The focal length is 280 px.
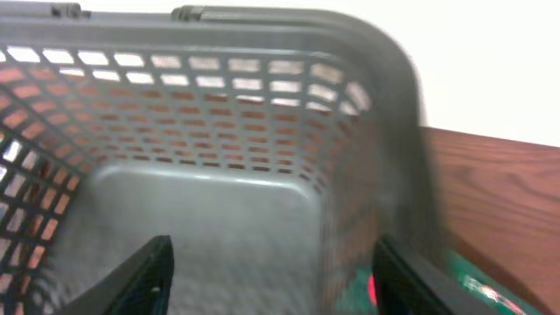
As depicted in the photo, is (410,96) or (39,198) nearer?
(410,96)

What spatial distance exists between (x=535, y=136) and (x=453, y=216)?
19.6 cm

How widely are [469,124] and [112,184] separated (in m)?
0.557

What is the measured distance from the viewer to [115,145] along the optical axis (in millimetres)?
386

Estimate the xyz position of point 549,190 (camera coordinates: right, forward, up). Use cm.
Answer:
(40.2, 41.5, -5.1)

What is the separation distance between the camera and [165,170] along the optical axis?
415mm

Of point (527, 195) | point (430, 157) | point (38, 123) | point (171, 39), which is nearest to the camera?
point (430, 157)

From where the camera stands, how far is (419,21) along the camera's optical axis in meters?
0.326

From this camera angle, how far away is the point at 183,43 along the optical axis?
232 mm

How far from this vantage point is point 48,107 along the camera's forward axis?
0.324m

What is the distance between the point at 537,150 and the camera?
44.7 cm

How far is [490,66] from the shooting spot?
35.5 centimetres

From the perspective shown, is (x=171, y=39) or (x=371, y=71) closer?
(x=371, y=71)

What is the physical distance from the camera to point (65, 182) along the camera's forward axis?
0.384m

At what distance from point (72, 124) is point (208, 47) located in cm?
23.8

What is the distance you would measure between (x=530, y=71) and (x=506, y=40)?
0.208 feet

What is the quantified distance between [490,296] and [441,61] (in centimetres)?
27.8

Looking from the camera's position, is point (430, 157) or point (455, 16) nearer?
point (430, 157)

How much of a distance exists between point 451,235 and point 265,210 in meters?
0.261

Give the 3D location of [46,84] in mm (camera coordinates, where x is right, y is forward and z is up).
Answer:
(-243, 297, 76)

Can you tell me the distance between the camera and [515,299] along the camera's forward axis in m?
0.292

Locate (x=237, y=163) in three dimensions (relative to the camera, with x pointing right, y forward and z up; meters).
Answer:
(-0.054, 0.389, -0.010)

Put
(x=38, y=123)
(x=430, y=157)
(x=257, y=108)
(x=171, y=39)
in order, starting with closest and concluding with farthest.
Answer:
(x=430, y=157) < (x=171, y=39) < (x=257, y=108) < (x=38, y=123)
